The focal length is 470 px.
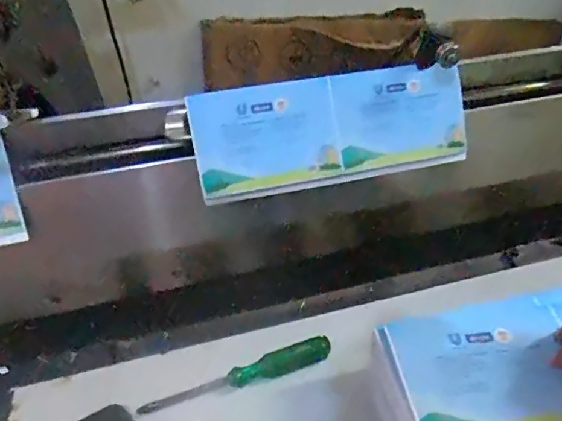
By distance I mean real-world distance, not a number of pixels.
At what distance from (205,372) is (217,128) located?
0.250 metres

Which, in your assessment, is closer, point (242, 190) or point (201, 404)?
point (201, 404)

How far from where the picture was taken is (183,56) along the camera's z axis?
0.999 m

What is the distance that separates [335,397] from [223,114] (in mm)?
307

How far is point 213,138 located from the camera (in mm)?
496

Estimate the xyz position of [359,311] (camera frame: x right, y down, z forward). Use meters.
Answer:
(0.087, 0.112, 0.512)

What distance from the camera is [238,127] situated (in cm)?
50.4

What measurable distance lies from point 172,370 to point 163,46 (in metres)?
0.733

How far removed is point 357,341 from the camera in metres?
0.487

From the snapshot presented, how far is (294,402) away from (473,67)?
0.423 m

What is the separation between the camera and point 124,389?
0.458 metres

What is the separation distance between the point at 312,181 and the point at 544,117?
1.078 feet

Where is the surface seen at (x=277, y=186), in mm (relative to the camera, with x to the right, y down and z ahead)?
(-4, -26, 512)

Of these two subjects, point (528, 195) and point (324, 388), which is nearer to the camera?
point (324, 388)

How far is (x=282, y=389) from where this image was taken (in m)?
0.462

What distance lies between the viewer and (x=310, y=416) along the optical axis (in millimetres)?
444

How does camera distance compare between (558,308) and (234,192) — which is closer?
(558,308)

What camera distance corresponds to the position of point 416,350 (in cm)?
38.1

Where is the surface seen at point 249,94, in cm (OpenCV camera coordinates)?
(-3.4, -12.4, 49.9)

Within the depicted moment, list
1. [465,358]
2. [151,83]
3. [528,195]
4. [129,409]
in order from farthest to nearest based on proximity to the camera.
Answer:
[151,83] > [528,195] > [129,409] > [465,358]

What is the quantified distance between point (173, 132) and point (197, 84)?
22.98 inches

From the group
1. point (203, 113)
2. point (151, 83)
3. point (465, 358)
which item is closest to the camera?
point (465, 358)

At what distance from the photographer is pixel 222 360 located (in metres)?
0.477
